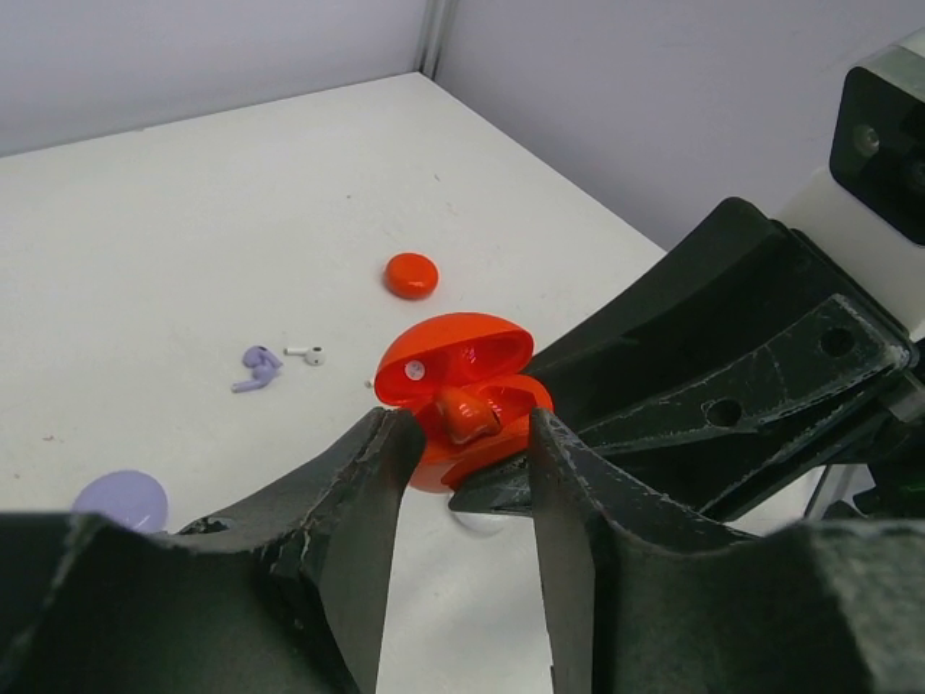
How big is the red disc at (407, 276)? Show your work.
True size ≈ 4.8 cm
Edges: (385, 276), (438, 276)
Apparent size = 438 − 385 = 53 px
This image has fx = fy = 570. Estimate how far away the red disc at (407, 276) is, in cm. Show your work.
Distance = focal length × true size ÷ apparent size = 570 × 4.8 ÷ 53 = 51.6 cm
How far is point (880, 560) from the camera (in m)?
0.032
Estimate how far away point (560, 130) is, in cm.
74.7
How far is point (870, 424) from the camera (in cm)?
16.1
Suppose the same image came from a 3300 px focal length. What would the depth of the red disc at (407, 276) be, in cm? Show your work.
Distance = focal length × true size ÷ apparent size = 3300 × 4.8 ÷ 53 = 298.9 cm
